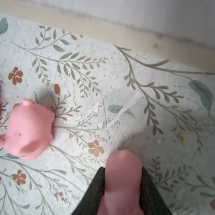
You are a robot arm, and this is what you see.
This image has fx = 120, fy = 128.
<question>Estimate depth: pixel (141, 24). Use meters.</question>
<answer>approximately 0.093 meters</answer>
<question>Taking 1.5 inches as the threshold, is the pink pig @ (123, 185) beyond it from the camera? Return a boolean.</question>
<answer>true</answer>
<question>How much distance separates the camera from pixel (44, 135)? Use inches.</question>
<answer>approximately 4.2 inches</answer>
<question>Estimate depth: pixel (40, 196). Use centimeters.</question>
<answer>approximately 12.9 centimeters</answer>
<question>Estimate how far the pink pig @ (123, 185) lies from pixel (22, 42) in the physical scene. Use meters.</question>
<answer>approximately 0.150 meters</answer>
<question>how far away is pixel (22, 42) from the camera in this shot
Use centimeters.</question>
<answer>approximately 12.8 centimeters</answer>
